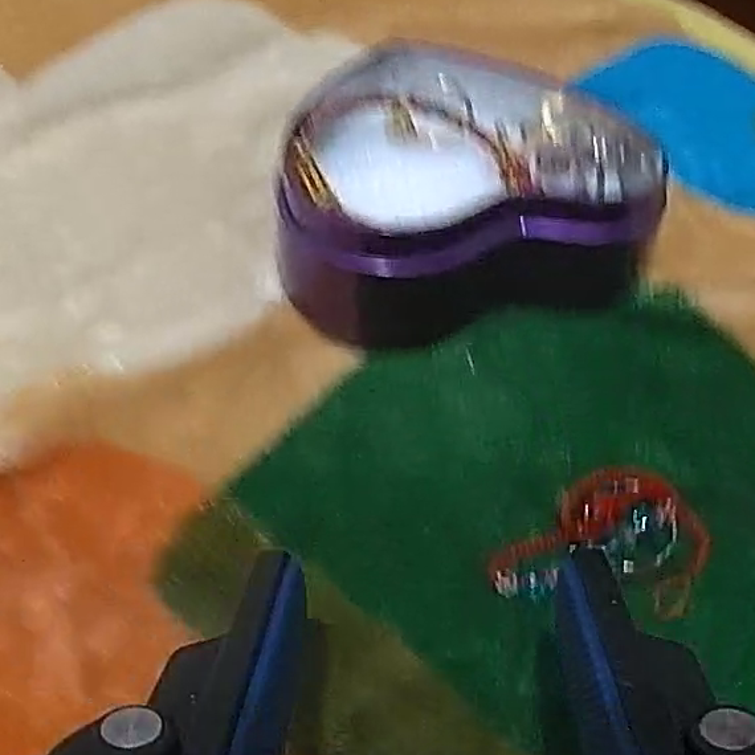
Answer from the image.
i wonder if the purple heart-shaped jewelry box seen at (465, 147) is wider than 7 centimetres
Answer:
Yes
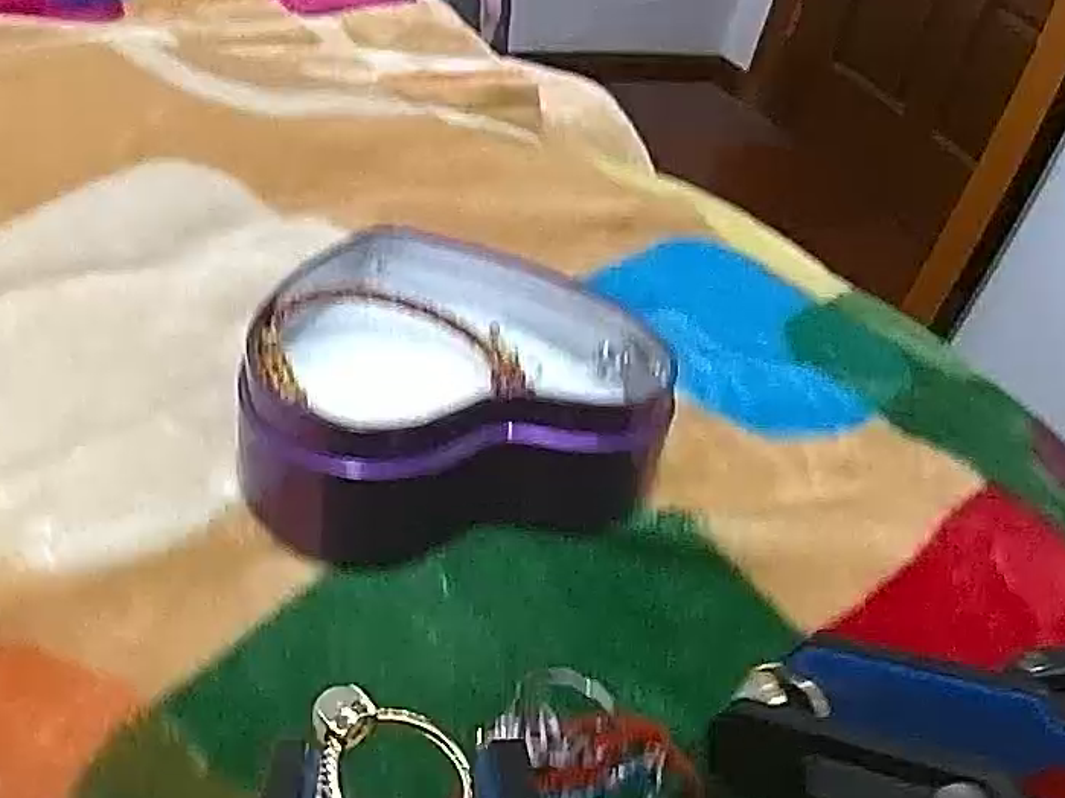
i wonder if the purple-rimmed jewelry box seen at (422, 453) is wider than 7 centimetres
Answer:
Yes
